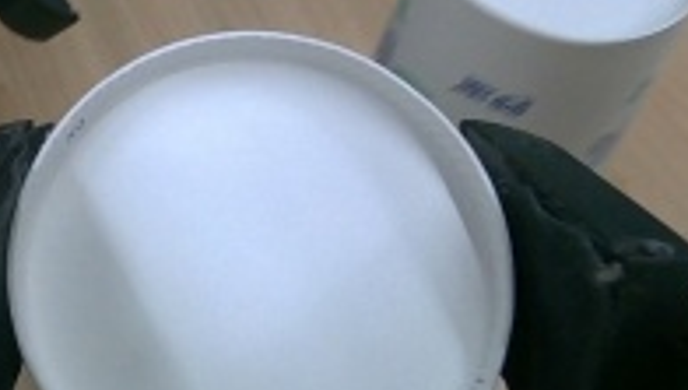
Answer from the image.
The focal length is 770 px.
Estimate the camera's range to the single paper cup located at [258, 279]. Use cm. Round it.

About 8 cm.

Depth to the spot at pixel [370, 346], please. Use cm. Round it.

8 cm.

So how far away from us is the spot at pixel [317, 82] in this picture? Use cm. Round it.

Looks like 9 cm.

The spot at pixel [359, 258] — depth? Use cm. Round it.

I'd say 9 cm.

